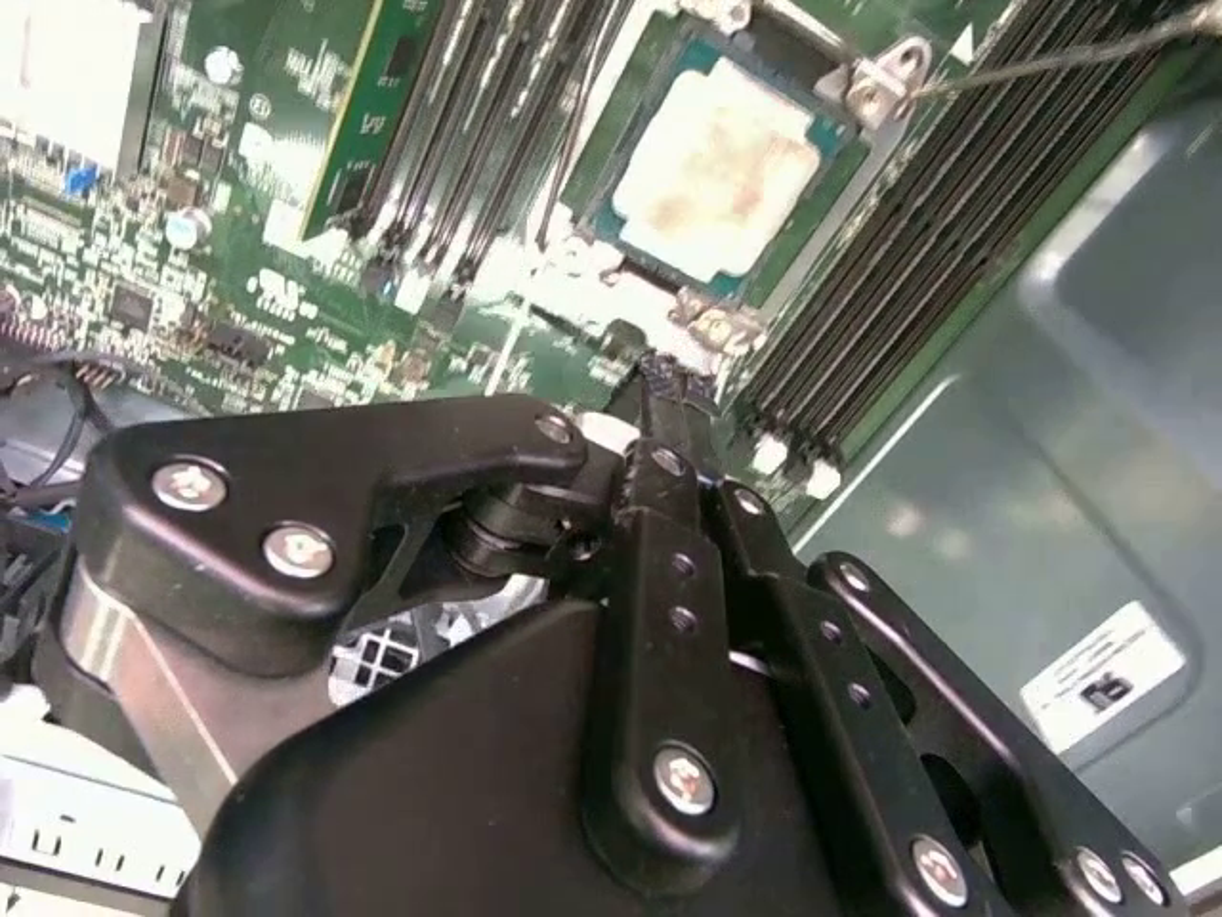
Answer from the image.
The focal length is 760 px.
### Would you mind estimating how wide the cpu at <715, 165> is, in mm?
43 mm

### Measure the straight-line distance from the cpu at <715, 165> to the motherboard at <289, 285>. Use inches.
4.9 in

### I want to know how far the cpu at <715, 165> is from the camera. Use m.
0.191 m

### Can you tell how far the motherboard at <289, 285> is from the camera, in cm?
21.8 cm

